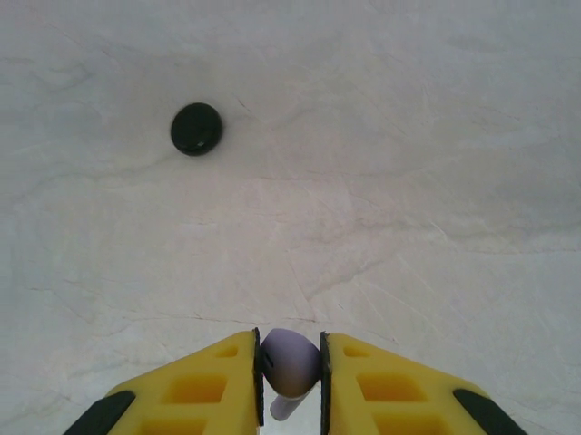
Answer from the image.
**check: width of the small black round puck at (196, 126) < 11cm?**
Yes.

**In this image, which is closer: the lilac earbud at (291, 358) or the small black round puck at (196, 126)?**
The lilac earbud, by the look of it.

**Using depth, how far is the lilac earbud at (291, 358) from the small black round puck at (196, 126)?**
Straight line: 271mm.

